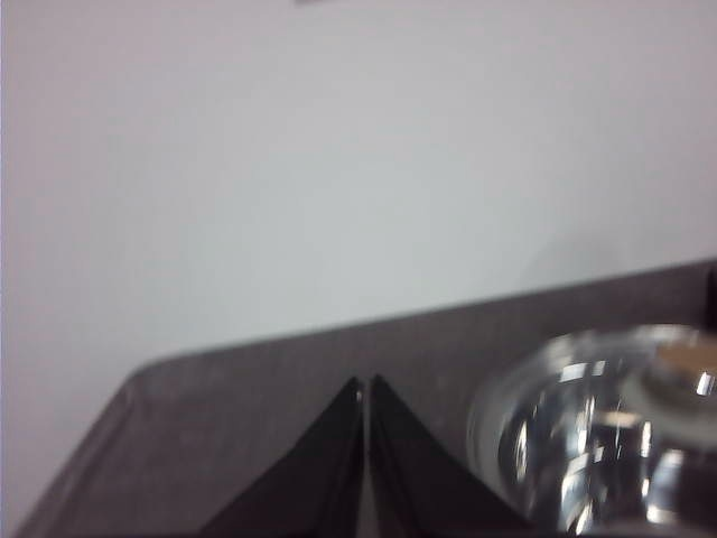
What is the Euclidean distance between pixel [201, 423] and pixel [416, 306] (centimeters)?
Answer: 35.9
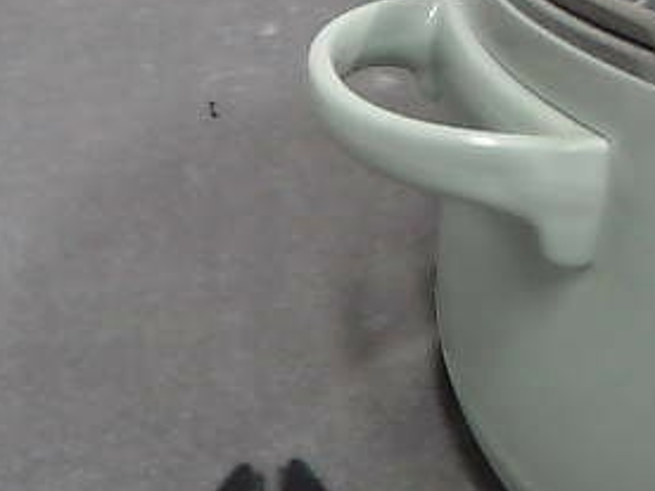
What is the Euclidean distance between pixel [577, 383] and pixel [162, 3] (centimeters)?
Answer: 43.8
